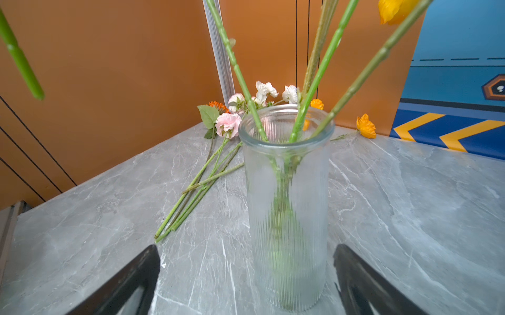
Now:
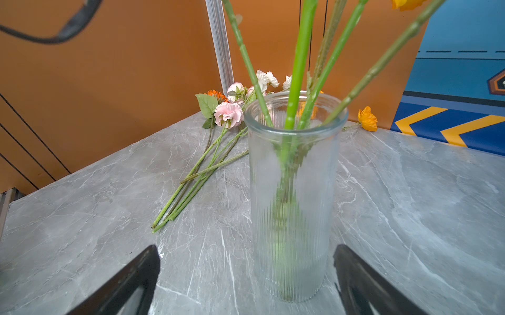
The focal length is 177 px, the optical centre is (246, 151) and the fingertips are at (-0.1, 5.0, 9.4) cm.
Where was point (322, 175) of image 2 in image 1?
[315, 184]
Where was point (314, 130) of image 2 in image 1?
[302, 143]
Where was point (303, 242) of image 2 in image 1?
[301, 250]
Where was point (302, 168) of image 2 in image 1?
[296, 178]
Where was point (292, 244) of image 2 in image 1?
[288, 253]
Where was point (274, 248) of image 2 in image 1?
[272, 257]
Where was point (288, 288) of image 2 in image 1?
[288, 297]
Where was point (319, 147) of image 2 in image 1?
[310, 158]
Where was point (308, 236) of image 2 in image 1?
[306, 245]
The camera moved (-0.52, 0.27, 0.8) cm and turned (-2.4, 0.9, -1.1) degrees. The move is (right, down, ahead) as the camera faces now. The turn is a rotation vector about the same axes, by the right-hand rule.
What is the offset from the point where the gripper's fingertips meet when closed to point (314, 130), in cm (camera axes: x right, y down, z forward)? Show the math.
Same point in image 1: (302, 143)
Lens distortion: small
Without the rotation = (302, 143) rotated by (2.4, -0.9, 1.1) degrees = (299, 137)
Shift in x = 299 - 314 = -15 px
Pixels from centre = 299 - 246 = 53 px
Depth = (focal length * move right - pixels from centre * move ahead) / shift = (177 * (-0.52) - 53 * 0.8) / (-15) = (-92.04 - 42.4) / (-15) = -134.44 / (-15) = 9.0 cm
Right of the camera = (x - centre x) * depth / focal length = (314 - 246) * 9.0 / 177 = 3.5 cm
Down from the camera = (y - centre y) * depth / focal length = (130 - 151) * 9.0 / 177 = -1.1 cm
From the fingertips = (right, down, depth) - fingertips = (3.5, -1.1, 9.0) - (-0.1, 5.0, 9.4) = (3.6, -6.1, -0.4) cm
Between the fingers? no
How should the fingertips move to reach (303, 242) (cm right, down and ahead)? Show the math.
Same point in image 1: (301, 250)
Lens distortion: small
Without the rotation = (301, 250) rotated by (2.4, -0.9, 1.1) degrees = (295, 241)
Shift in x = 295 - 303 = -8 px, too small to triangulate
Depth by eye: about 15.0 cm
Right of the camera: about 4.8 cm
Down from the camera: about 7.2 cm
From the fingertips = (right, down, depth) - fingertips = (4.8, 7.2, 15.0) - (-0.1, 5.0, 9.4) = (4.9, 2.2, 5.6) cm
Between the fingers? no
